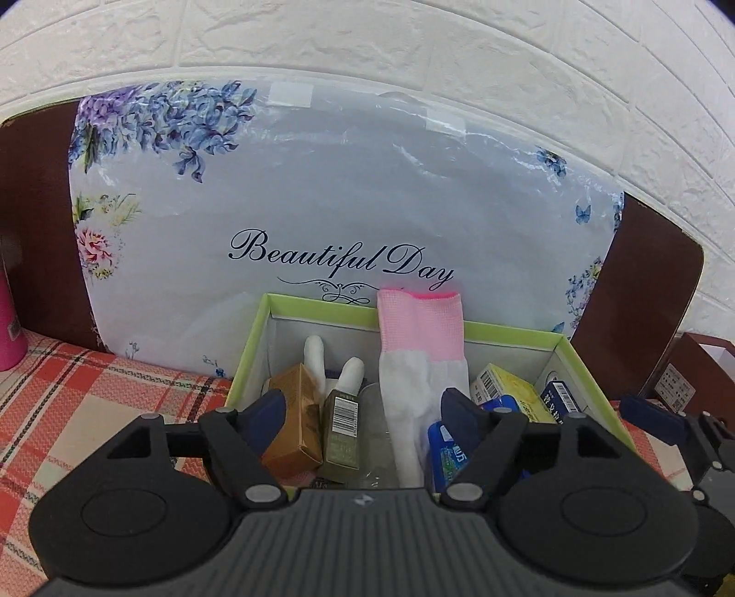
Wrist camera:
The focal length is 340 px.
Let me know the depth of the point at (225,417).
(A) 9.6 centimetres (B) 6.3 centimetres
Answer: A
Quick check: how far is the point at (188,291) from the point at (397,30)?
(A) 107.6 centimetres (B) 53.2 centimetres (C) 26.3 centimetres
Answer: C
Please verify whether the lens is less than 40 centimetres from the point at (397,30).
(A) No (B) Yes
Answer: B
